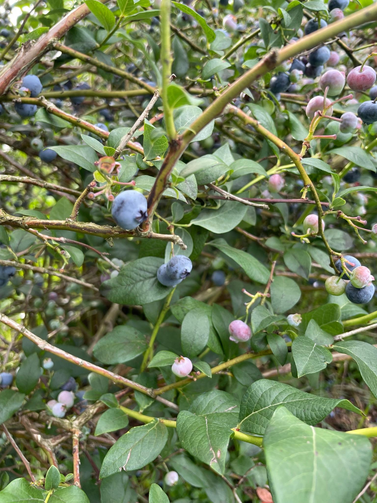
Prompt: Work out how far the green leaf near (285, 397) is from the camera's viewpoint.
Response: ~0.150 meters

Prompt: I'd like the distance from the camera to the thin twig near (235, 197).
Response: ~0.195 meters

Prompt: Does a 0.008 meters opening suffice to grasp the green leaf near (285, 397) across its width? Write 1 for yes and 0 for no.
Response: 0

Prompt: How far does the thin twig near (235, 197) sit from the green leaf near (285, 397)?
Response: ~0.088 meters

